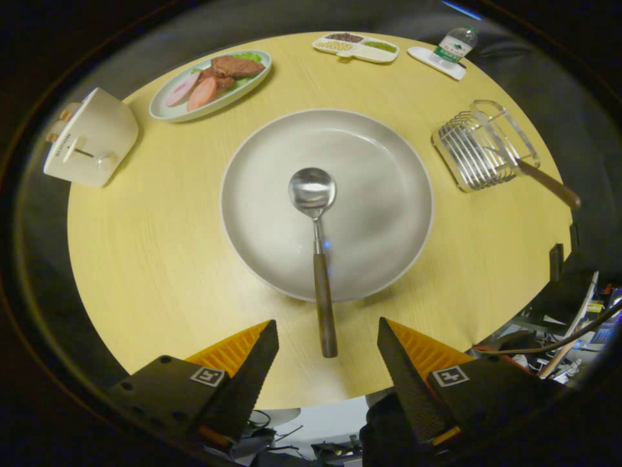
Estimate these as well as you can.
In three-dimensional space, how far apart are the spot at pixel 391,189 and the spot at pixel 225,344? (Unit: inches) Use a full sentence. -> The distance separating the spot at pixel 391,189 and the spot at pixel 225,344 is roughly 9in.
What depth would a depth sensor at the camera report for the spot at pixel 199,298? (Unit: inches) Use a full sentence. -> The spot at pixel 199,298 has a depth from the camera of 9in.
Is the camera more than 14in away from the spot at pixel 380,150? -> No
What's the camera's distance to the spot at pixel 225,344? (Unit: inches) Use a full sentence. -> In camera coordinates, the spot at pixel 225,344 has a depth of 4in.
